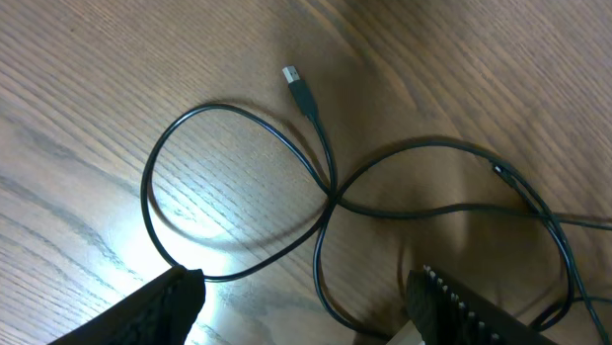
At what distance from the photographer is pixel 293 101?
0.848 feet

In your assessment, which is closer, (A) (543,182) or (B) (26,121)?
(B) (26,121)

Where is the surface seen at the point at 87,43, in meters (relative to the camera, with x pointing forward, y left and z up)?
(0.233, 0.160, 0.095)

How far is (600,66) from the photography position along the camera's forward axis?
296 mm

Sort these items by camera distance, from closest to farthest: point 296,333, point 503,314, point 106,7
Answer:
point 503,314 < point 106,7 < point 296,333

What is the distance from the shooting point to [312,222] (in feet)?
0.890

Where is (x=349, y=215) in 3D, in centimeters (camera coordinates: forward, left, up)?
(27.5, -3.8, -3.7)

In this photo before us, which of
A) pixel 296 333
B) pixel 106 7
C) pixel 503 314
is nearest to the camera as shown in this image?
pixel 503 314

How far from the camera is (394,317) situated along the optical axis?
0.292 m

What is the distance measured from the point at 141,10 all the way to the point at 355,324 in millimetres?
310

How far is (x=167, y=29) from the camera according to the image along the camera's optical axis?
0.240m

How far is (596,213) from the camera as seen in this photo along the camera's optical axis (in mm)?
311

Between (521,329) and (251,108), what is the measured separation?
22.6 centimetres

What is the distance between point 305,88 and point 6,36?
21.6 cm

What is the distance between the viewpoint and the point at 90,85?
23.6 centimetres

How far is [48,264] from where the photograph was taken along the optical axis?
0.245 m

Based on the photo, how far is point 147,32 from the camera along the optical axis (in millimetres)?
238

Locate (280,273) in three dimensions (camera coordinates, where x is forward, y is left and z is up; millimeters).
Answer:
(272, 21, -85)

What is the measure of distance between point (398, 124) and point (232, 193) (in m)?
0.150

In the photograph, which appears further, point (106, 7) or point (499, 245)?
point (499, 245)

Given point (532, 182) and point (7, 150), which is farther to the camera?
point (532, 182)

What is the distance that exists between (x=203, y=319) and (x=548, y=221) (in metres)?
0.329

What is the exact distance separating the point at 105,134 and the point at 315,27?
0.598 feet
